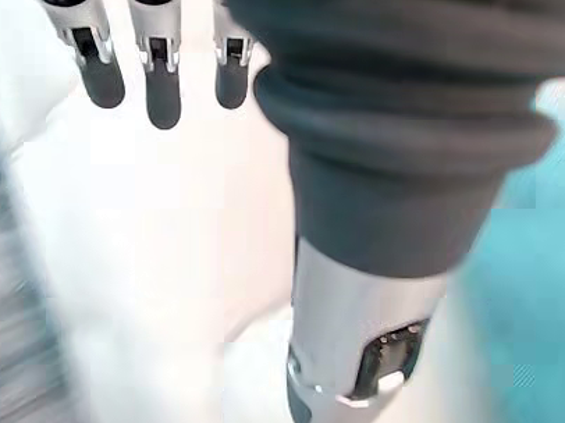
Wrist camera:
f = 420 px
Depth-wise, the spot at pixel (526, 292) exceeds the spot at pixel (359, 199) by 19.0 cm.
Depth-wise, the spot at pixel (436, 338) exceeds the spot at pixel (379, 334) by 20.2 cm.
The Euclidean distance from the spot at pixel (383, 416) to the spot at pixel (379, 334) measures 19.0 cm.
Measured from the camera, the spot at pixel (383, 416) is 23.3 cm away.
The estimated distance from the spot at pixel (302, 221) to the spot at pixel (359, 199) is 1.1 cm.
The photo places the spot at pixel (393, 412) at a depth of 23.5 cm.
